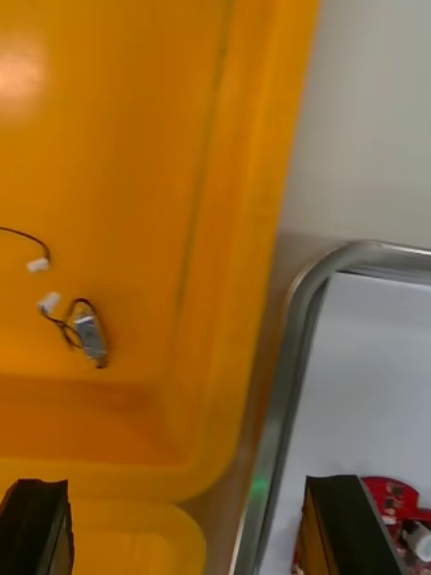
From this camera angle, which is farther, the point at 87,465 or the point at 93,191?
the point at 93,191

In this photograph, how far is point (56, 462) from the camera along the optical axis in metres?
0.21

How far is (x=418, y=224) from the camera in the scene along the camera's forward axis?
0.29 metres

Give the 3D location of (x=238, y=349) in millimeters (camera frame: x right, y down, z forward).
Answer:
(9, 24, 209)

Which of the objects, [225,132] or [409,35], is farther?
[409,35]

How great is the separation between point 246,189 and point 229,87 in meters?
0.07

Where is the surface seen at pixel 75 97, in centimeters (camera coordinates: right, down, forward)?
(-6.5, -8.8, 23.4)

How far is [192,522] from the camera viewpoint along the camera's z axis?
8.89 inches

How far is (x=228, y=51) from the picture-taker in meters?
0.24

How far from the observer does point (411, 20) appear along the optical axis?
10.19 inches

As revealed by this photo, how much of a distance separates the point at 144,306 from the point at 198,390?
0.06m

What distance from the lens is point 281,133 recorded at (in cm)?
19.1

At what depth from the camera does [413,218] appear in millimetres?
286

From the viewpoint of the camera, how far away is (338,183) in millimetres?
273

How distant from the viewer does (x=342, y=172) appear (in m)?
0.27

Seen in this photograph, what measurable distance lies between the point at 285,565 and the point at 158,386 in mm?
140

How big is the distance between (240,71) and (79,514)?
0.643 feet

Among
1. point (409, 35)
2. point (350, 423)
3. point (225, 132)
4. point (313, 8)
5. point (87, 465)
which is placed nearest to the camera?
point (313, 8)

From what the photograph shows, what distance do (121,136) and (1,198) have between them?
0.208 ft

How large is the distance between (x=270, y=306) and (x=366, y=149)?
9.6 cm

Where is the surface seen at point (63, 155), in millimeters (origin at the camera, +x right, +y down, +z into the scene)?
(-71, -62, 239)

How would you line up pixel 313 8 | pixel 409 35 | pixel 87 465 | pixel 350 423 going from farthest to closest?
pixel 350 423 > pixel 409 35 > pixel 87 465 > pixel 313 8

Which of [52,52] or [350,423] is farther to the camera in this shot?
[350,423]
